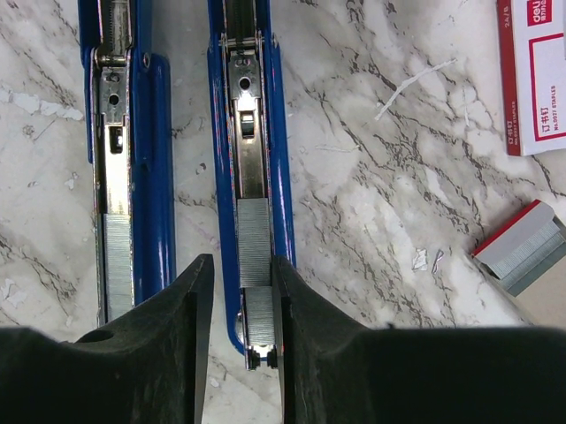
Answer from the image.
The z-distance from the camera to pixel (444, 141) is 18 centimetres.
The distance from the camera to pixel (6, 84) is 17 centimetres.
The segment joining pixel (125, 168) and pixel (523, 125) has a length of 17 centimetres.
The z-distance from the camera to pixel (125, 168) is 15 centimetres.
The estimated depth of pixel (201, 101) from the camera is 17 centimetres.
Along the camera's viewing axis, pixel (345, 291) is 19 centimetres out.
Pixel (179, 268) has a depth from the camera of 19 centimetres.
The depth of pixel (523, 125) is 17 centimetres.
